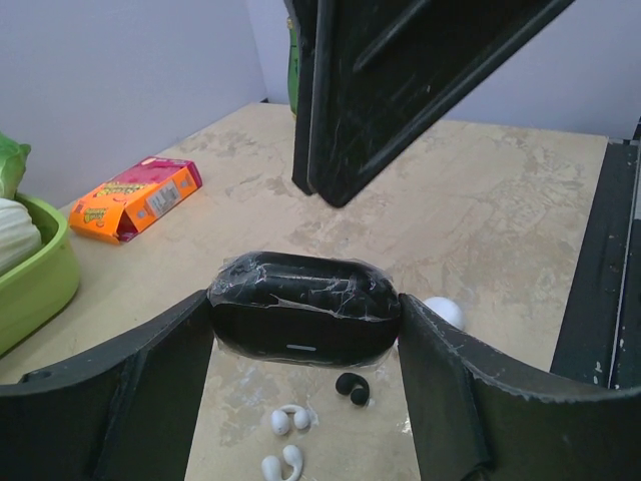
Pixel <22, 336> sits 39.1 cm from the camera.
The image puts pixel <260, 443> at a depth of 28.1 cm.
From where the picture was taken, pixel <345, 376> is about 30.1 cm away.
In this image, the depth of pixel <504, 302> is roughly 35.0 cm.
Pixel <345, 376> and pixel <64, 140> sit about 58.5 cm from each other.
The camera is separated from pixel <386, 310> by 12.8 cm.
